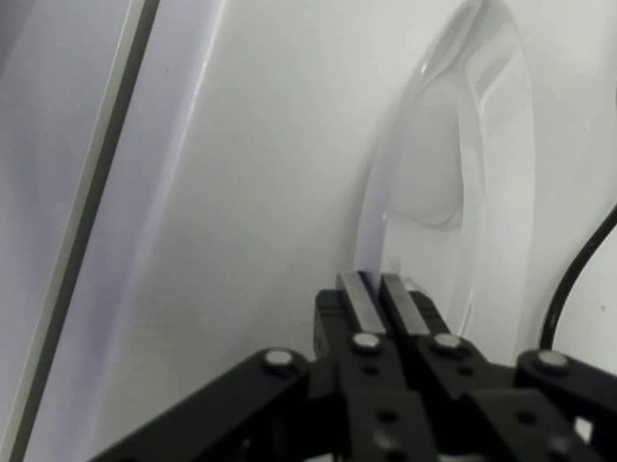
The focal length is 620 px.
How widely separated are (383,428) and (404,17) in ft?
0.59

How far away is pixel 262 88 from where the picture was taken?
19.2 centimetres

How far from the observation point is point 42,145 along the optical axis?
248 mm

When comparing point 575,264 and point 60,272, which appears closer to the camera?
point 60,272

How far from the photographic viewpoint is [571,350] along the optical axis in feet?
1.40

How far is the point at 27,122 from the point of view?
0.869 ft

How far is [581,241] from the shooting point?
0.40m

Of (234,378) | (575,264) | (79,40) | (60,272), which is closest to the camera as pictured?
(234,378)

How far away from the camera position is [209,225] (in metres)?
0.19

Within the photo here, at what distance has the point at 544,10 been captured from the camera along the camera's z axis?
30.5cm

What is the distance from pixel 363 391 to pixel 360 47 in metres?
0.15

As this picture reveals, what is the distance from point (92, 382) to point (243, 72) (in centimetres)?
10.3

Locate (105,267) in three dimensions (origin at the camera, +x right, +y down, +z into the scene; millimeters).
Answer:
(-63, 11, 185)

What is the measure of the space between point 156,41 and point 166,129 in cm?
3.4

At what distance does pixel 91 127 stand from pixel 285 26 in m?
0.08

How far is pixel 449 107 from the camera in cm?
23.4

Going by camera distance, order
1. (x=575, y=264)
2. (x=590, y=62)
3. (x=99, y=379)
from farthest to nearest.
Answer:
1. (x=575, y=264)
2. (x=590, y=62)
3. (x=99, y=379)

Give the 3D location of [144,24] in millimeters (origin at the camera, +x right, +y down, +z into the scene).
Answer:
(-60, -76, 222)

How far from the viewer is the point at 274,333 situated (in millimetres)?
218

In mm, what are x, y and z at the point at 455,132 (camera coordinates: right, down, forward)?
(55, -37, 239)

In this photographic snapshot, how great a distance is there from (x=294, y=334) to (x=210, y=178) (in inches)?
2.77

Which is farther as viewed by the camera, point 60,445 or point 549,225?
point 549,225

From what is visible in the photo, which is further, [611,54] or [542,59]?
[611,54]
